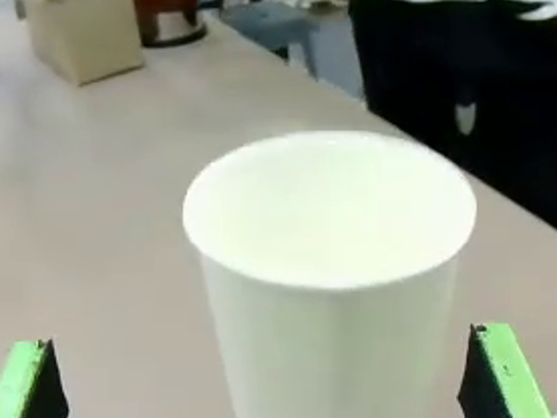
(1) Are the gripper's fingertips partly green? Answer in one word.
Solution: Yes
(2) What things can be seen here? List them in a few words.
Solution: White cup, tabletop, gripper fingertips, tan box-like object, reddish-brown object, black shape
(3) how far past the empty white paper cup located at 330,330 is the point at 181,250, depth-wise
Use mm.
Solution: About 286 mm.
(4) How far off is the point at 220,214 from whoever took this picture? Use mm.
Solution: Estimated at 238 mm.
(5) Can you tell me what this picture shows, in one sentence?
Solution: A white cup stands on a pale tabletop between two green-and-black gripper fingertips, with a tan box-like object and other blurry things in the background.
(6) Kindly provide the distance between the empty white paper cup located at 330,330 and the point at 429,181. Use mm.
Solution: It's about 71 mm.
(7) Next, the distance between the point at 248,254 and the point at 220,214. Use mm.
Solution: Estimated: 23 mm.
